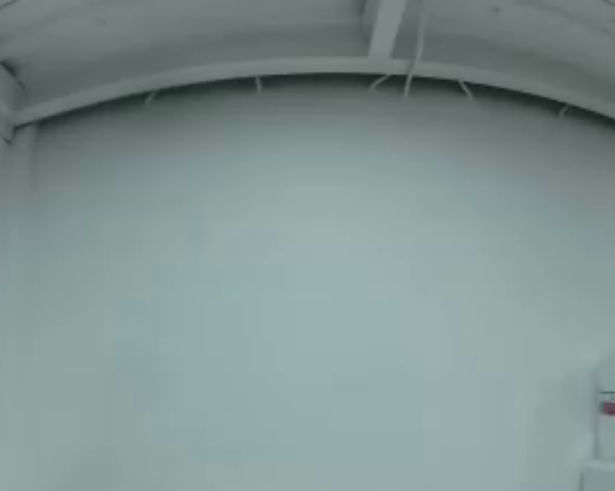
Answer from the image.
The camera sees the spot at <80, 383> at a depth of 131.0 cm.
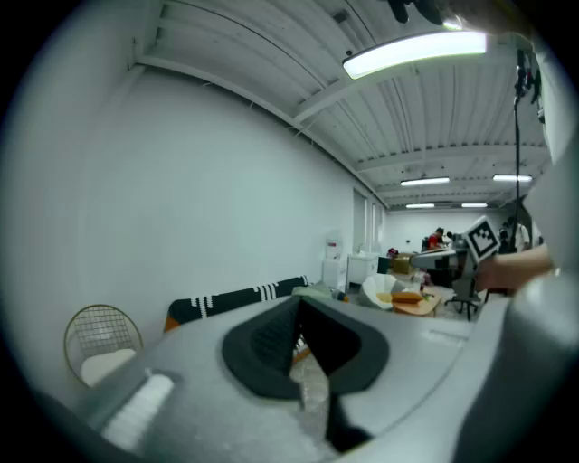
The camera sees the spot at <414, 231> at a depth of 507.5 cm.
